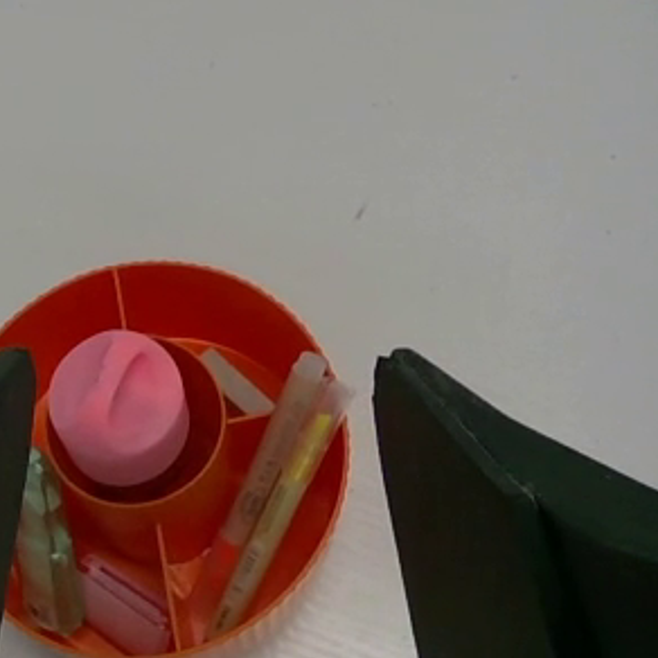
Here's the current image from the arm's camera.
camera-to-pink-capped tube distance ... 10.4 inches
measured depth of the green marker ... 12.6 inches
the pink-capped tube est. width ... 1.6 inches
